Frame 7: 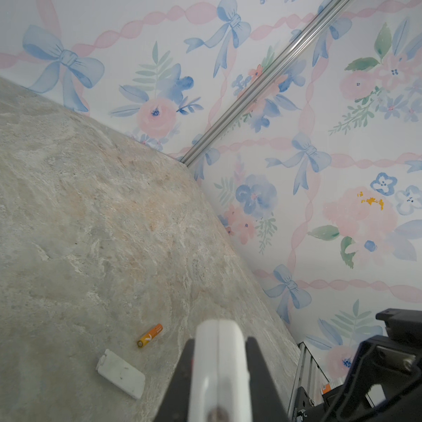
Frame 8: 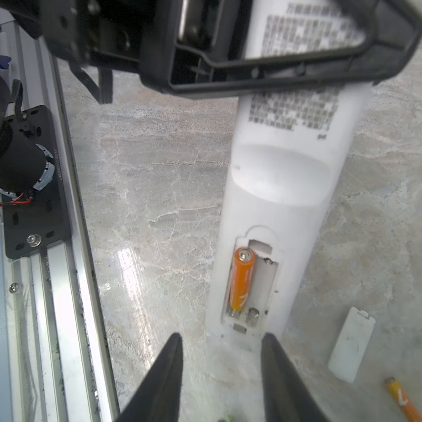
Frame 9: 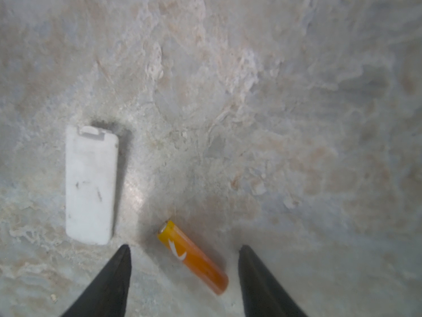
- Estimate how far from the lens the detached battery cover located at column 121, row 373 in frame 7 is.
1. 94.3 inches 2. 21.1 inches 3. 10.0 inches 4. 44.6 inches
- 3.
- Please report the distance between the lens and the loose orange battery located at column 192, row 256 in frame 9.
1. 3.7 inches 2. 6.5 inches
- 1.
